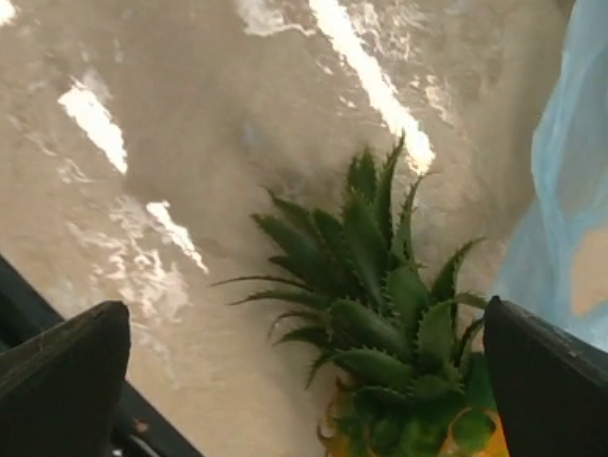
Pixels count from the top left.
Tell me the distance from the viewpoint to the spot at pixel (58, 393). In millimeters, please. roughly 107 millimeters
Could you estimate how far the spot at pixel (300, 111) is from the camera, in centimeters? roughly 24.8 centimeters
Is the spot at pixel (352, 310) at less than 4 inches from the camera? nope
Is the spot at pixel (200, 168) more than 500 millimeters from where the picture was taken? nope
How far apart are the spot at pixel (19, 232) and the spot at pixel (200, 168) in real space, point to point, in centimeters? roughly 7.7 centimeters
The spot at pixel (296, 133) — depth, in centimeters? roughly 25.1 centimeters
